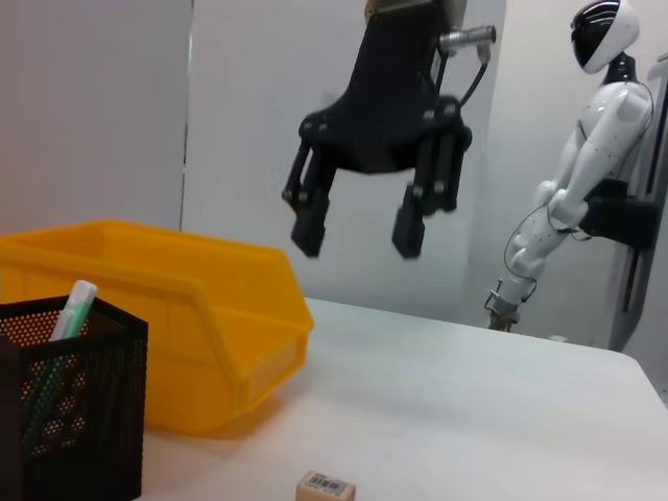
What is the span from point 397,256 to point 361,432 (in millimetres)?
385

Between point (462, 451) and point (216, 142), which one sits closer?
point (462, 451)

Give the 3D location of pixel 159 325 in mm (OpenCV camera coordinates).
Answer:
(-116, 50, 440)

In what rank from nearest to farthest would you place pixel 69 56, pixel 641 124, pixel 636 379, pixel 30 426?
pixel 30 426 → pixel 636 379 → pixel 69 56 → pixel 641 124

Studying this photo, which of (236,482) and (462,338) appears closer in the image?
(236,482)

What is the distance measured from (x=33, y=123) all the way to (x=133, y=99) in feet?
0.409

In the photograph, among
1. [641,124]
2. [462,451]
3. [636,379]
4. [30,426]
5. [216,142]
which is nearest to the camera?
[30,426]

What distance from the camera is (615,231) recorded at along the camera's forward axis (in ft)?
6.107

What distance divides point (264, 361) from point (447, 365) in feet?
0.837

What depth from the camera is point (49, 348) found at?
0.319m

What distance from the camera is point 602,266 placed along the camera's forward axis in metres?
2.350

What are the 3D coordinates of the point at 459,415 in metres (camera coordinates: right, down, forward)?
(0.113, 0.138, 0.541)

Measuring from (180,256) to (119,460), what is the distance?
0.232m

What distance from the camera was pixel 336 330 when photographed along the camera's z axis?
2.383 ft

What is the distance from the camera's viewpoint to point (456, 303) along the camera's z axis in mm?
849

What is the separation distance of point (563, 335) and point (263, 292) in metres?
2.131

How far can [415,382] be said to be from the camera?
0.601 meters

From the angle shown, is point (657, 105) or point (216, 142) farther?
point (657, 105)

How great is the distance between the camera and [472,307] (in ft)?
8.293

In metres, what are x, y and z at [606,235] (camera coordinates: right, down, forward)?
(0.816, -0.052, 1.870)

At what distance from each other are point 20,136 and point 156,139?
0.163 metres

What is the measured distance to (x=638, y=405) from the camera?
60.6 cm

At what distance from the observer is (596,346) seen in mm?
2068
